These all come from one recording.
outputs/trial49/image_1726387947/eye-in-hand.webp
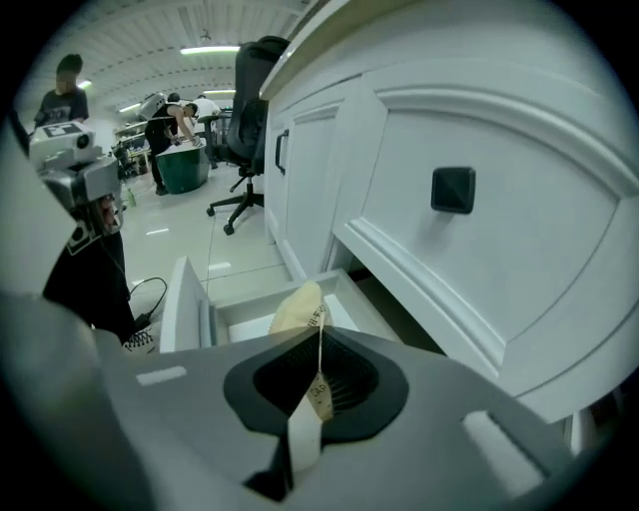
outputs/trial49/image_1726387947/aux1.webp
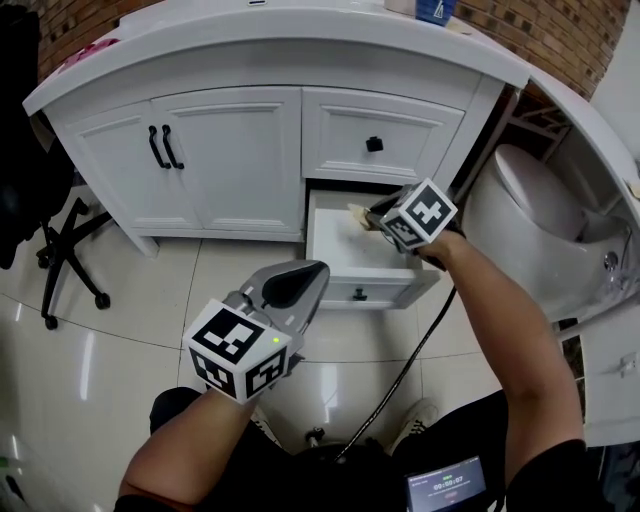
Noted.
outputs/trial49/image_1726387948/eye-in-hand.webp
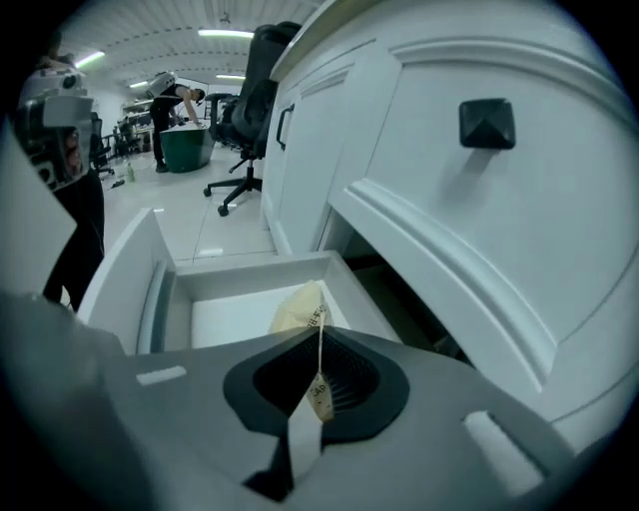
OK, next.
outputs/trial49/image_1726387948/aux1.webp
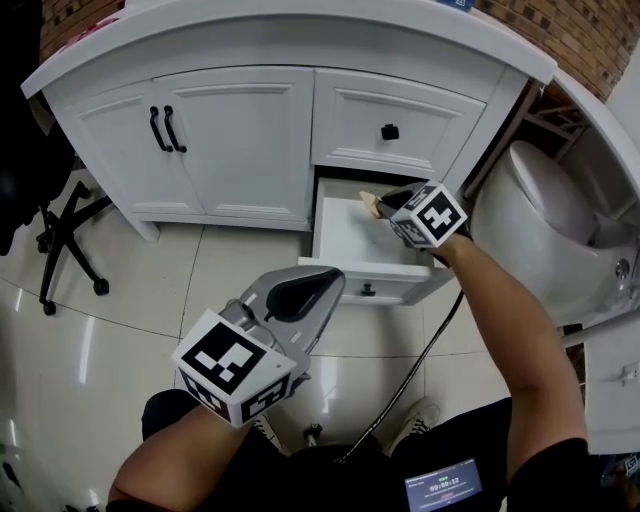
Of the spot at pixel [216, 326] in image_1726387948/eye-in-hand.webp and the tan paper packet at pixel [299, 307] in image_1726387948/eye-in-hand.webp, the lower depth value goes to the tan paper packet at pixel [299, 307] in image_1726387948/eye-in-hand.webp.
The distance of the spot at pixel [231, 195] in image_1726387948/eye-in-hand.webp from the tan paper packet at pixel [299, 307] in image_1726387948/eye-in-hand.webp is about 42 in.
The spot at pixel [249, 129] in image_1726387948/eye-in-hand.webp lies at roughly 25 in from the camera.
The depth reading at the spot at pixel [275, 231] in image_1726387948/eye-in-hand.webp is 19 in.
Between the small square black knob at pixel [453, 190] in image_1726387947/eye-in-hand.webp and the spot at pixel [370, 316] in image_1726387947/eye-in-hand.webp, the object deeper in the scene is the spot at pixel [370, 316] in image_1726387947/eye-in-hand.webp.
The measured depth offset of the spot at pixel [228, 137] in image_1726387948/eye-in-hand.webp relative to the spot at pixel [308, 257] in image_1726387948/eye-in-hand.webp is 18 in.
